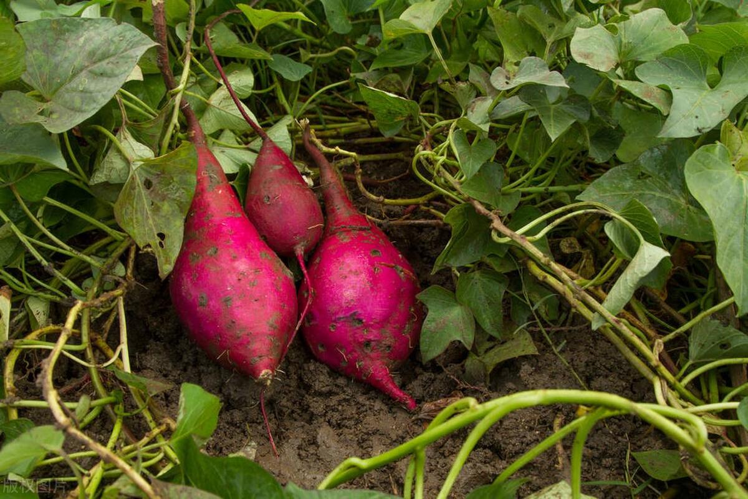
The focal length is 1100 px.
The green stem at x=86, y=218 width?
0.3 centimetres.
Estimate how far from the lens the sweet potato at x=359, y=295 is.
64.1 centimetres.
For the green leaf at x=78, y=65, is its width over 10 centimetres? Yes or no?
No.
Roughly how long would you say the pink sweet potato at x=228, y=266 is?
22.6 centimetres.
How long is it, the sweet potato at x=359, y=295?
17.7 centimetres.
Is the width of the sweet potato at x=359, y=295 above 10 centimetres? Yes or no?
No.
